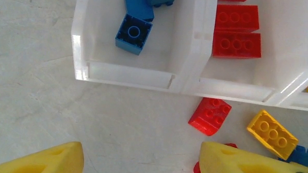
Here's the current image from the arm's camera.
depth from camera for the tray seen at (132, 78)
(1) 223 millimeters
(2) 787 millimeters
(3) 419 millimeters
(4) 1481 millimeters

(1)

does the gripper's pointing line pass within 40 millimeters of the tray seen at (132, 78)
(1) No
(2) Yes

(2)

